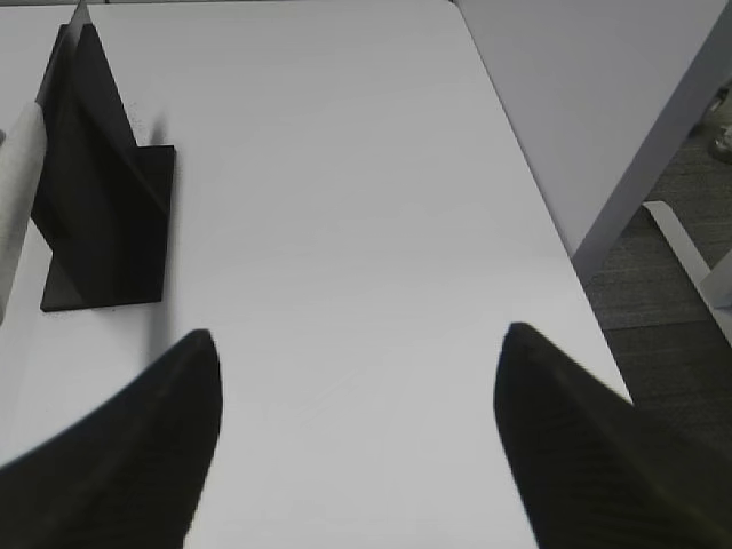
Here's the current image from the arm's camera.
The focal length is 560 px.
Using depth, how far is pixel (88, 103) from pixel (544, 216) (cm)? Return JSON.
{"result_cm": 37.0}
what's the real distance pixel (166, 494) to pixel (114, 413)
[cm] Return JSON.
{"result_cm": 1.5}
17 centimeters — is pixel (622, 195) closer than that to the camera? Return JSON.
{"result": false}
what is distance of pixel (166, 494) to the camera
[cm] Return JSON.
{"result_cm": 8.5}
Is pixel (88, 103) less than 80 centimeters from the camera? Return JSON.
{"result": true}
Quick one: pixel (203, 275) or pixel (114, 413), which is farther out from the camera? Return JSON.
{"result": "pixel (203, 275)"}
